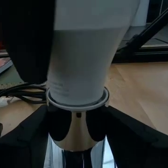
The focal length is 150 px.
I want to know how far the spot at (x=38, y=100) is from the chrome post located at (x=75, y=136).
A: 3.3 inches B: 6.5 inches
B
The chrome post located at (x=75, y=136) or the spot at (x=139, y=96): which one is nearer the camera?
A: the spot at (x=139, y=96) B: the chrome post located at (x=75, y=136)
B
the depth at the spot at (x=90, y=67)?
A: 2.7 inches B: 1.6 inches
A
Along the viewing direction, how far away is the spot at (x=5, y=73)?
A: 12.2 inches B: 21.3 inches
A
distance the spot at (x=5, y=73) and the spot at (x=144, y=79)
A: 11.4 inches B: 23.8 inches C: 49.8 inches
A
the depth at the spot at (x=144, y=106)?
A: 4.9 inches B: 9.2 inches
B
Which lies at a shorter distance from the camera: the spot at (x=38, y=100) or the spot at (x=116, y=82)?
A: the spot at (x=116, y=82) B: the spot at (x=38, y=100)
B
